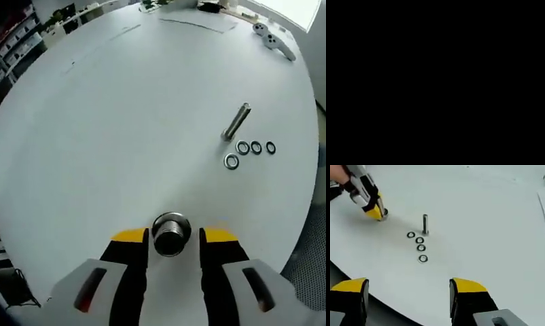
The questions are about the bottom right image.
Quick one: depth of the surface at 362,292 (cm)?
8.4 centimetres.
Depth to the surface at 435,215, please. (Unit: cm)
36.5 centimetres.
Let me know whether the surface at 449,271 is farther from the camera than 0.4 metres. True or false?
False.
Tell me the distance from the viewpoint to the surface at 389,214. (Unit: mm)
358 millimetres.
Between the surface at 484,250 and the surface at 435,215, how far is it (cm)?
15.5 centimetres.
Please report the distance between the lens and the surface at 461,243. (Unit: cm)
32.0 centimetres.
